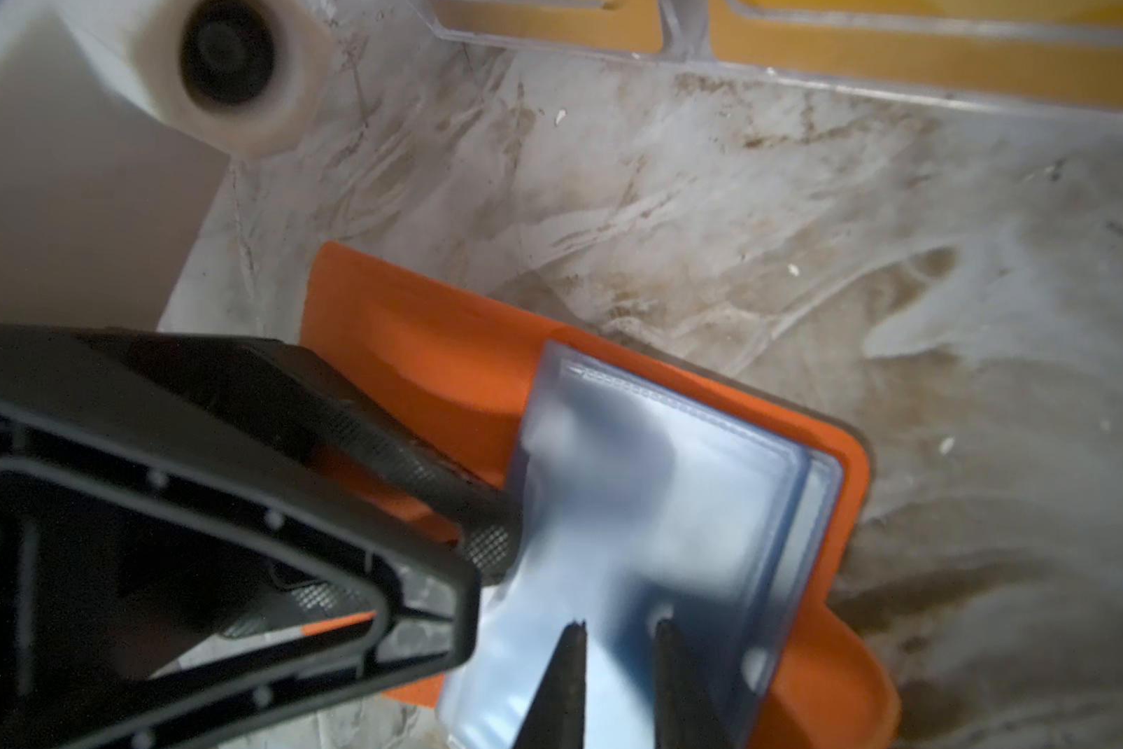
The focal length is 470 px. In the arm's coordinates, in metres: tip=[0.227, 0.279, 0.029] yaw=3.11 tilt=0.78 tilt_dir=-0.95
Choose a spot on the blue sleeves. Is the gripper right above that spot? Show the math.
Blue sleeves: pixel (669, 486)
Spot straight below the gripper: (631, 638)
Error right in the picture ~ 0.010 m
Error up in the picture ~ 0.030 m
Picture right, in the arm's axes = (cos(yaw), sin(yaw)) = (cos(3.11), sin(3.11)) = (-1.000, 0.032)
Picture up, in the arm's axes = (-sin(yaw), cos(yaw)) = (-0.032, -1.000)
Move = error right * picture right + error up * picture up = 0.010 * (-1.000, 0.032) + 0.030 * (-0.032, -1.000) = (-0.011, -0.030) m
Target = tip + move = (0.227, 0.279) + (-0.011, -0.030) = (0.216, 0.249) m
Length of the move = sqrt((-0.011)**2 + (-0.030)**2) = 0.032 m
Lined up (within 0.02 m)? 0.032 >= 0.02, so no
